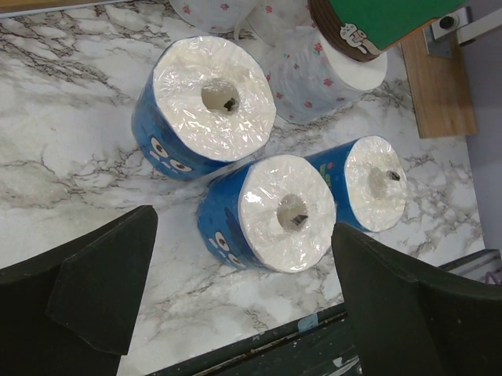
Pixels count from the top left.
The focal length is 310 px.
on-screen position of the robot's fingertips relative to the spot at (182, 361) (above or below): above
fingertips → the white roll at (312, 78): 25.1 cm
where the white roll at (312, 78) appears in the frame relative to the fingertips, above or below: above
